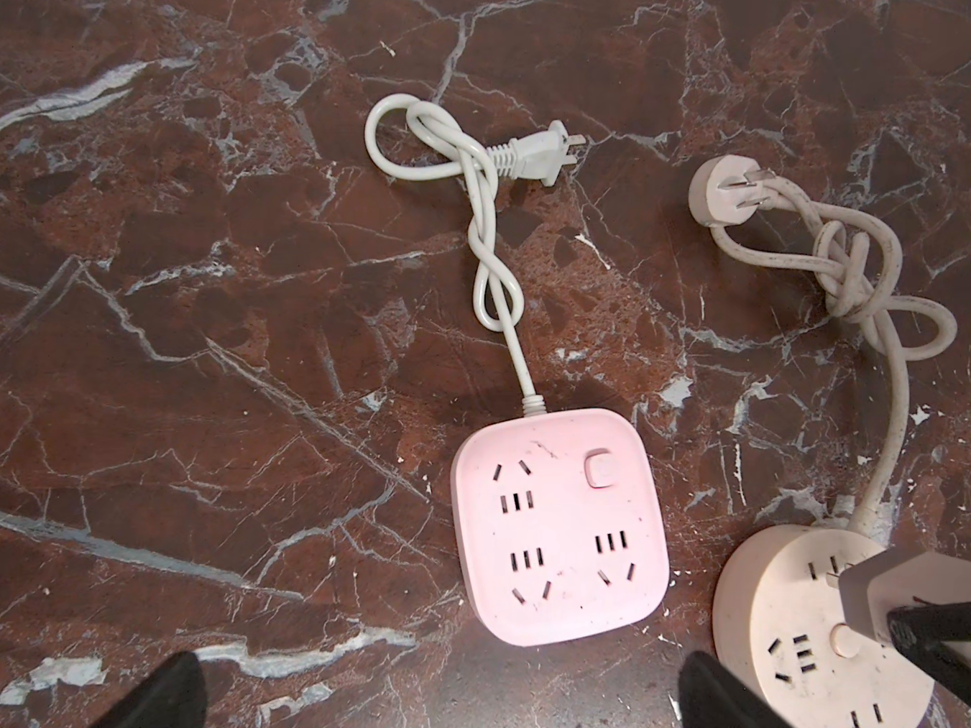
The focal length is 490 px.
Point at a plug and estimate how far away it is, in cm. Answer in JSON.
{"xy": [728, 195], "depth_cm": 27.3}
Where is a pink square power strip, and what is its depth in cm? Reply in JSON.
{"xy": [555, 500], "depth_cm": 23.2}
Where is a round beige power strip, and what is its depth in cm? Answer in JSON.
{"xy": [838, 683], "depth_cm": 23.6}
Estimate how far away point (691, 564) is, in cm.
26.6
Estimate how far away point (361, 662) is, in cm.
24.0
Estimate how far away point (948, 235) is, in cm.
31.9
